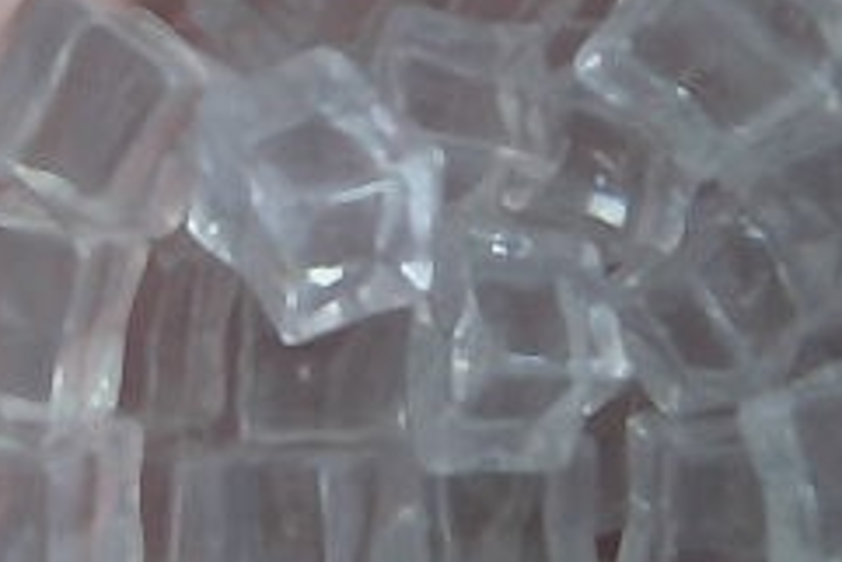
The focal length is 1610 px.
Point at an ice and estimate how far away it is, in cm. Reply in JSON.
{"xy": [319, 193], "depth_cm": 18.6}
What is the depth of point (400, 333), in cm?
19.3
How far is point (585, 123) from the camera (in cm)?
19.6
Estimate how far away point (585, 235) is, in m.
0.20
